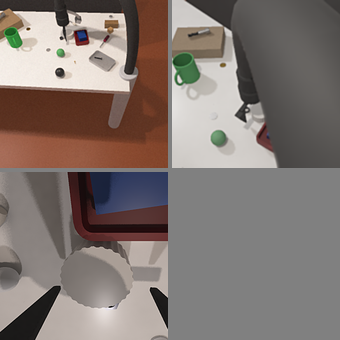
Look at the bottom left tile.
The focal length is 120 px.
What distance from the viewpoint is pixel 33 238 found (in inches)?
4.79

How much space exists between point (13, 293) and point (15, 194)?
0.11m

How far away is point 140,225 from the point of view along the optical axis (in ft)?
0.30

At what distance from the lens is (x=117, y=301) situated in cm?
9.2

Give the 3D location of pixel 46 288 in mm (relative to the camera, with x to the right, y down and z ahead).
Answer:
(-41, 38, 145)

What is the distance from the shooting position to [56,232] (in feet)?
0.37

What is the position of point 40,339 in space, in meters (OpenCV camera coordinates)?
(-0.061, 0.122, 0.187)

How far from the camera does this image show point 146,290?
4.63 inches

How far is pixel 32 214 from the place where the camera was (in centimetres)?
11.2

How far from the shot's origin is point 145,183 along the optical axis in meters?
0.06

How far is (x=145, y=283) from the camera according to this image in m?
0.11

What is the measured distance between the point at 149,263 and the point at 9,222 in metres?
0.14

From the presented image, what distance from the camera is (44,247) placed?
4.85 inches

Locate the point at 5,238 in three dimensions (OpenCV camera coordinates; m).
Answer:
(-0.073, -0.017, 0.128)
